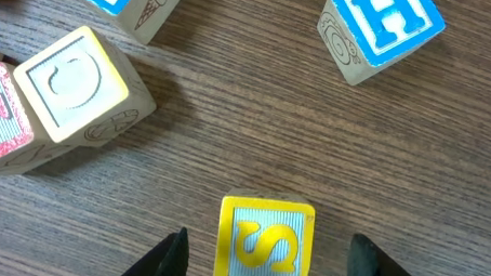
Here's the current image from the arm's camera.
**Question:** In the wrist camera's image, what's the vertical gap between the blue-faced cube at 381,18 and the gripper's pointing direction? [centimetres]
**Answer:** up 5.4

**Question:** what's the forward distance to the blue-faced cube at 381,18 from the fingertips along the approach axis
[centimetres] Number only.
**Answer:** 4.9

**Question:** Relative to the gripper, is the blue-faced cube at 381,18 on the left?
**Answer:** no

